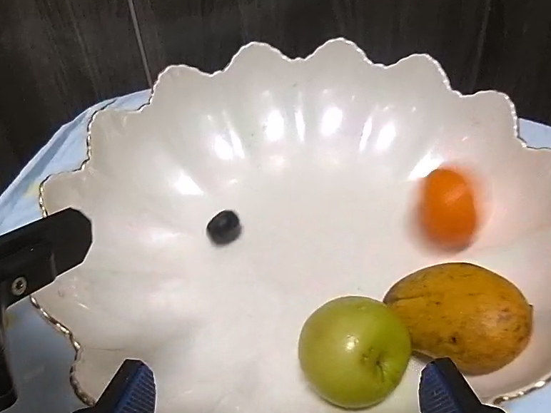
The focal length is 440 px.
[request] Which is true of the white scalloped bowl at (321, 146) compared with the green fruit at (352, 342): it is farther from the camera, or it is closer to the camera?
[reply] farther
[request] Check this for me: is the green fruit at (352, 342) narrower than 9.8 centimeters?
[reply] Yes
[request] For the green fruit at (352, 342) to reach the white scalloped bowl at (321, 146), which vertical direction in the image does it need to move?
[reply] up
